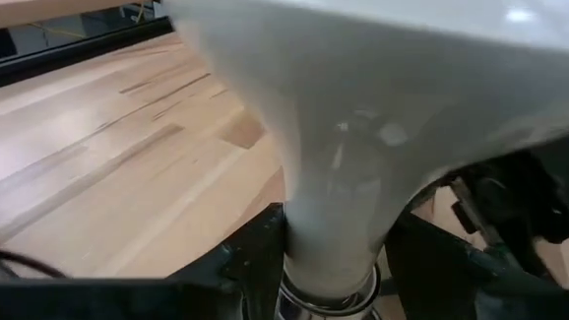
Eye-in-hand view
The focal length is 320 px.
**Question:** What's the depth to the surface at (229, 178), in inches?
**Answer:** 10.5 inches, roughly.

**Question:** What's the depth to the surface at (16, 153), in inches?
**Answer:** 10.4 inches, roughly.

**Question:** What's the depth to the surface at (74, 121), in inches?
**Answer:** 12.1 inches, roughly.

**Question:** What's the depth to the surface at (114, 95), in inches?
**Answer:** 13.9 inches, roughly.

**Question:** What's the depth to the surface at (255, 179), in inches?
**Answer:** 10.6 inches, roughly.

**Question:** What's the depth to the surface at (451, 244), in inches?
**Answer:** 2.8 inches, roughly.

